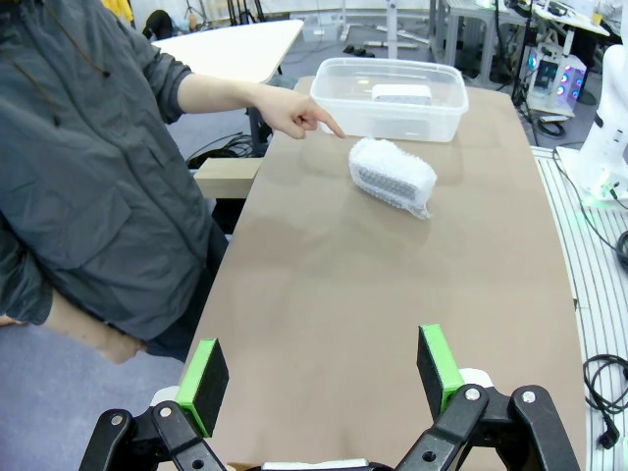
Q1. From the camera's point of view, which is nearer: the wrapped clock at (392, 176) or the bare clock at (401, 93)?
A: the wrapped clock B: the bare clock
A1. A

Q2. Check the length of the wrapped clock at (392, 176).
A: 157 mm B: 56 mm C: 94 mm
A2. A

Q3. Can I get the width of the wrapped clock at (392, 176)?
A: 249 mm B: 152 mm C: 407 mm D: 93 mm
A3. D

